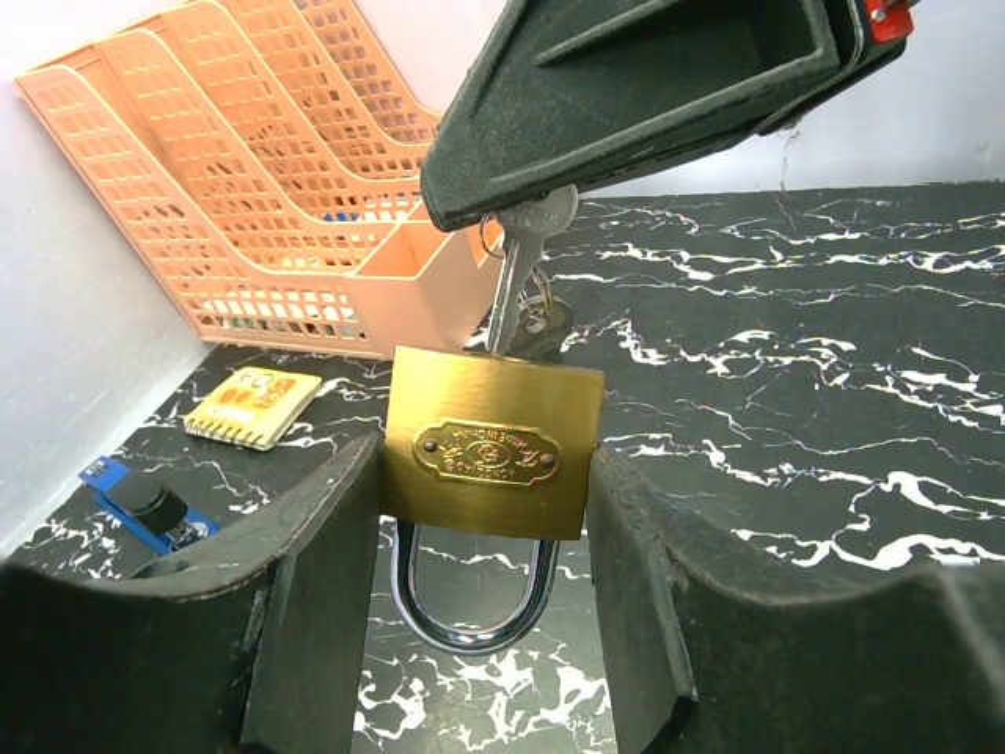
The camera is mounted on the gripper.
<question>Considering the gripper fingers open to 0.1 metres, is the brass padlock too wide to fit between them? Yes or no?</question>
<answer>No</answer>
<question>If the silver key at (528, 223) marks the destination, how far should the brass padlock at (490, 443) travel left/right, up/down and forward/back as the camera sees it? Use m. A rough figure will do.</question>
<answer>0.01 right, then 0.05 up, then 0.00 back</answer>
